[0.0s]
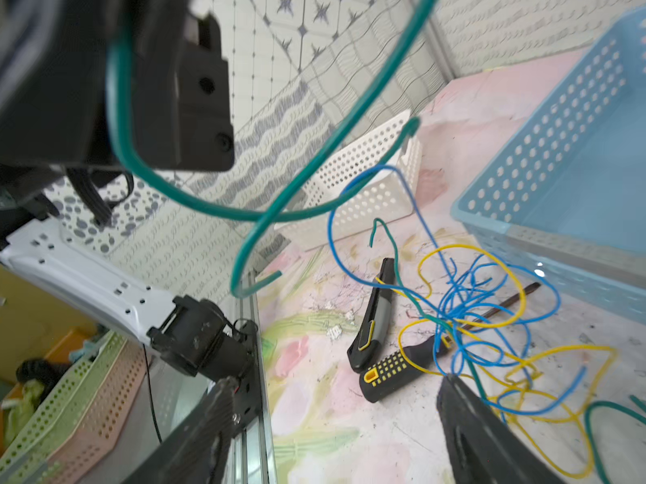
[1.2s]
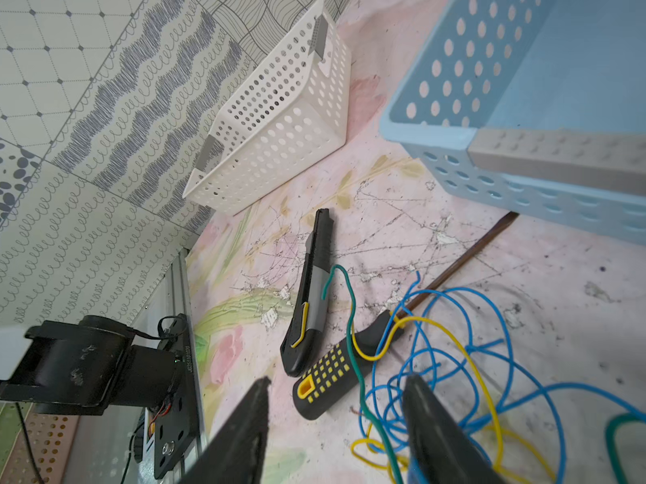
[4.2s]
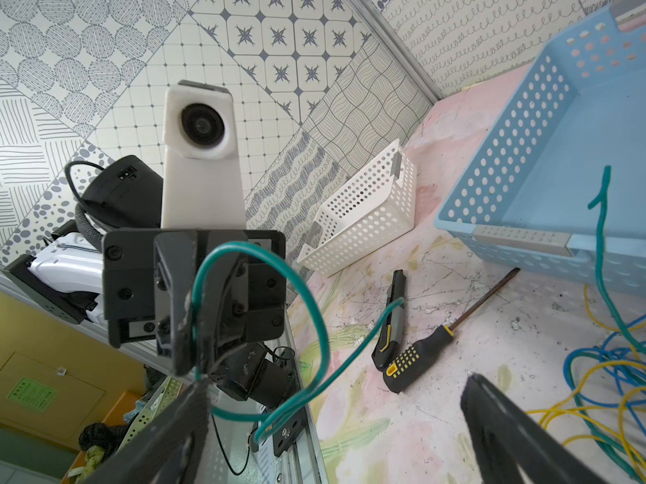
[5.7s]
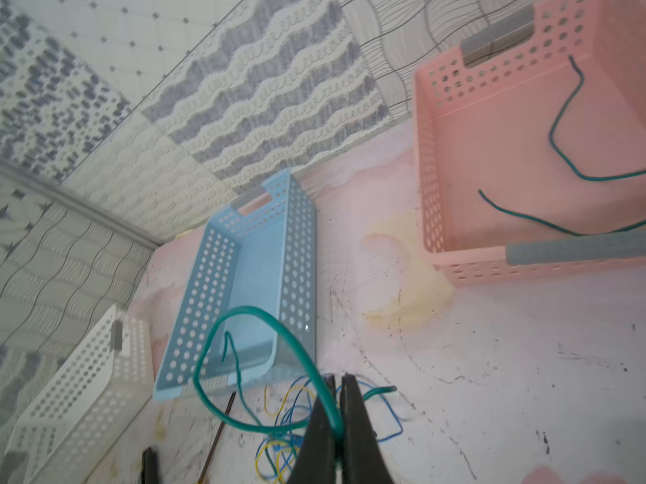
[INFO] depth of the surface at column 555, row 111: 305 mm
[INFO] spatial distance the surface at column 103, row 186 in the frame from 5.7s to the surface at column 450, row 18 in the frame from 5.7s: 831 mm
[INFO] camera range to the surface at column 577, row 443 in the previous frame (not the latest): 183 mm
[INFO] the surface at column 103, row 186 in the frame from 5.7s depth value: 712 mm
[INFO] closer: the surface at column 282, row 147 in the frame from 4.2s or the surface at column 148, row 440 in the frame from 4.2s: the surface at column 148, row 440 in the frame from 4.2s
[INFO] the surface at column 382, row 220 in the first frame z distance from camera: 457 mm
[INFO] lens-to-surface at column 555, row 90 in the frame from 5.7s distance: 317 mm
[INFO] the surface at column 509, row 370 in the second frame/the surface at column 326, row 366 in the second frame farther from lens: the surface at column 326, row 366 in the second frame
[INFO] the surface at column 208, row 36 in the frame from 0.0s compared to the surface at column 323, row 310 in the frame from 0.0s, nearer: the surface at column 208, row 36 in the frame from 0.0s
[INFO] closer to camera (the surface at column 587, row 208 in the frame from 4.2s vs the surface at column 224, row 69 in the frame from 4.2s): the surface at column 587, row 208 in the frame from 4.2s
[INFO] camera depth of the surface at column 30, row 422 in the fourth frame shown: 592 mm
